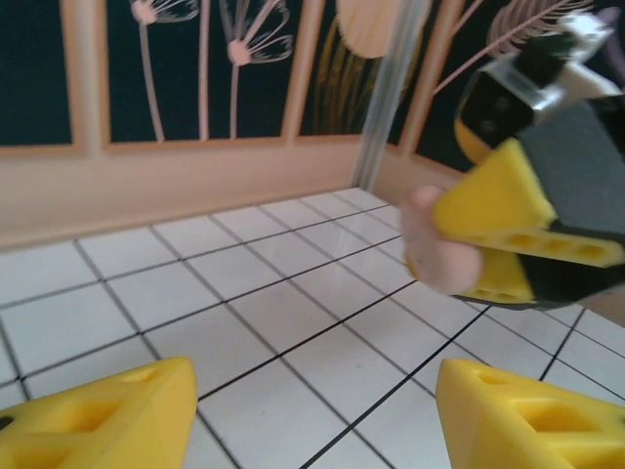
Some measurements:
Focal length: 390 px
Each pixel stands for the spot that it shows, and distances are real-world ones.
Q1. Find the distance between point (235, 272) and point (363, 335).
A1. I get 18.5 cm.

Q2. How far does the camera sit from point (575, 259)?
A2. 14.1 cm or so.

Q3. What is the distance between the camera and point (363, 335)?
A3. Looks like 45.4 cm.

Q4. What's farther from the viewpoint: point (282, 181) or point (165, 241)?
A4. I think point (282, 181).

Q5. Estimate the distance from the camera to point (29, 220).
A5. It's about 49.0 cm away.

